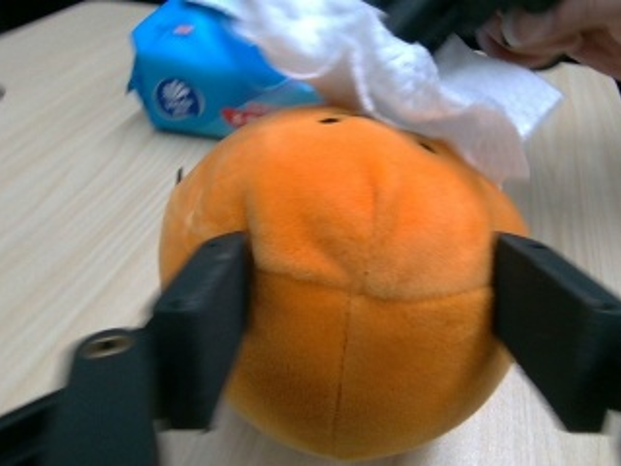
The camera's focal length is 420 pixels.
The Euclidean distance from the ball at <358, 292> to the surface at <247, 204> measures 3.0cm.
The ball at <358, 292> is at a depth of 8.5cm.
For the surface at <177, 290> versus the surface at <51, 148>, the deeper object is the surface at <51, 148>.
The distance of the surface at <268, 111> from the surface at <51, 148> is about 15.7cm.
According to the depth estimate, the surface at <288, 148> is 9.4cm from the camera.
